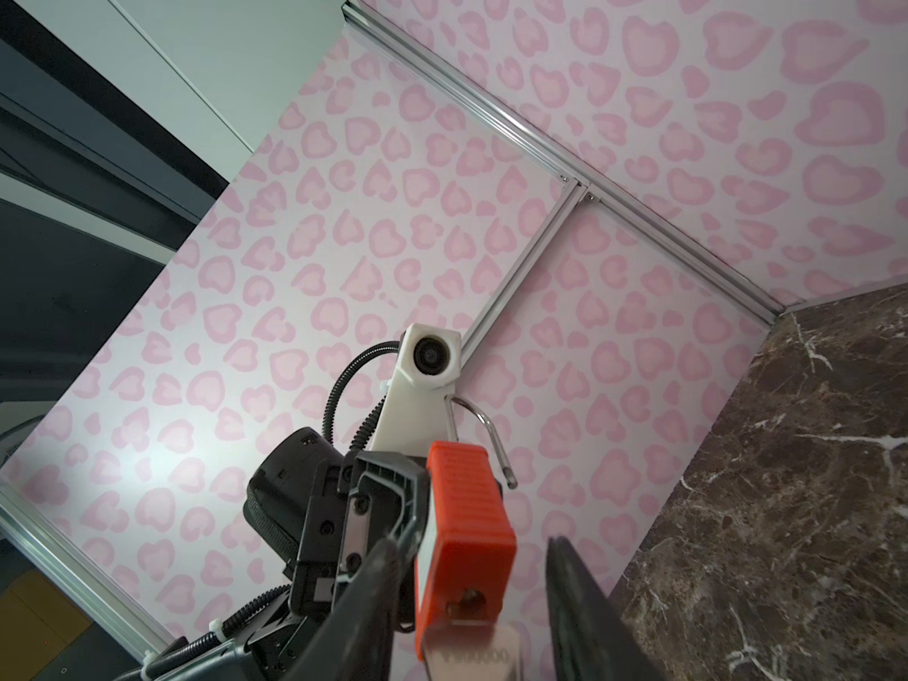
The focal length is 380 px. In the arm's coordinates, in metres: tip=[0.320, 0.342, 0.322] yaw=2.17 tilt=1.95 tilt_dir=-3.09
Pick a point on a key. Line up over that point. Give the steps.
Key: pixel (469, 655)
Going straight down, the gripper lands at: (464, 560)
Error right in the picture ≈ -0.015 m
Error up in the picture ≈ 0.002 m
Picture right, in the arm's axes = (cos(yaw), sin(yaw)) = (cos(2.17), sin(2.17)) = (-0.564, 0.826)
Picture up, in the arm's axes = (-sin(yaw), cos(yaw)) = (-0.826, -0.564)
Move = error right · picture right + error up · picture up = -0.015 · (-0.564, 0.826) + 0.002 · (-0.826, -0.564) = (0.007, -0.014) m
New position = tip + move = (0.320, 0.342) + (0.007, -0.014) = (0.327, 0.328) m
Distance to move = √(0.007² + (-0.014)²) = 0.016 m
Lined up before moving (within 0.02 m)? 0.016 < 0.02, so yes
